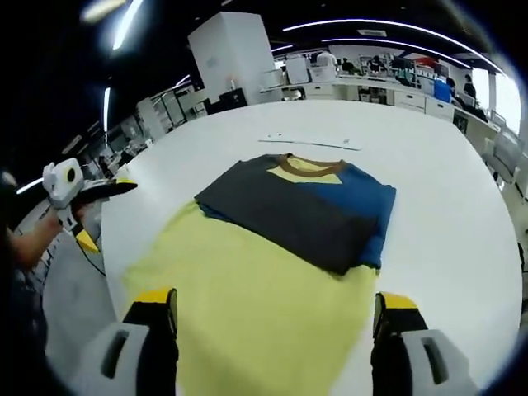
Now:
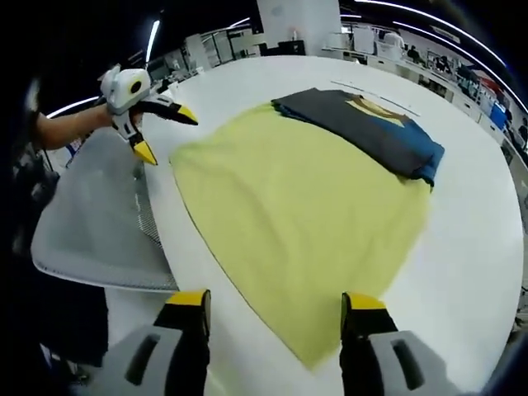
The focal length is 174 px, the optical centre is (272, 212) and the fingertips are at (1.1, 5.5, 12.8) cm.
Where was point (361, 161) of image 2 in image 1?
[288, 264]
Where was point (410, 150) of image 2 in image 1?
[348, 221]
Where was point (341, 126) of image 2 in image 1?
[261, 220]
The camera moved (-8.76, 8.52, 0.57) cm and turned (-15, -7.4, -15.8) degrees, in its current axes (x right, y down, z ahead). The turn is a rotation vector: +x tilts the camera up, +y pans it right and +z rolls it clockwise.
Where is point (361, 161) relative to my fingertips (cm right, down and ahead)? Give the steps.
Same point in image 1: (288, 264)
Lens distortion: too large to triangulate
Estimated depth ≈ 20.0 cm
Right of the camera ≈ 11.6 cm
Down from the camera ≈ -6.7 cm
From the fingertips = (right, down, depth) − fingertips = (11.6, -6.7, 20.0) − (1.1, 5.5, 12.8) = (10.5, -12.2, 7.2) cm
Between the fingers? no
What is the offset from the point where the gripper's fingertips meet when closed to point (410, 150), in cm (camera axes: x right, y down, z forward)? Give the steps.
Same point in image 1: (348, 221)
Lens distortion: too large to triangulate
Estimated depth ≈ 19.6 cm
Right of the camera ≈ 21.4 cm
Down from the camera ≈ -9.6 cm
From the fingertips = (right, down, depth) − fingertips = (21.4, -9.6, 19.6) − (1.1, 5.5, 12.8) = (20.3, -15.1, 6.8) cm
Between the fingers? no
